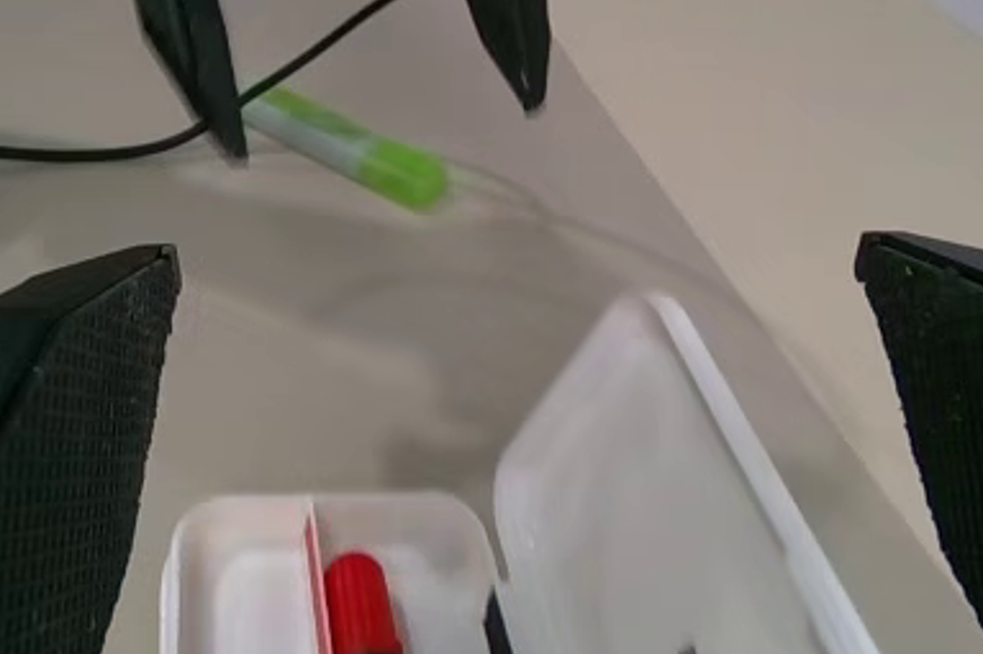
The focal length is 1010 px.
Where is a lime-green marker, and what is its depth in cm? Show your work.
Position in the image: (350, 147)
Edges: (259, 100), (445, 193)
Size in the image = √((445 - 259)² + (193 - 100)²) = 208 px
Real size ≈ 9.8 cm
Depth = focal length · real size / size in the image = 1010 · 9.8 / 208 = 47.6 cm
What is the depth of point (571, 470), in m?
0.267
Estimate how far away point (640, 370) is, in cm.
23.9
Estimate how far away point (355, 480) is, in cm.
31.6
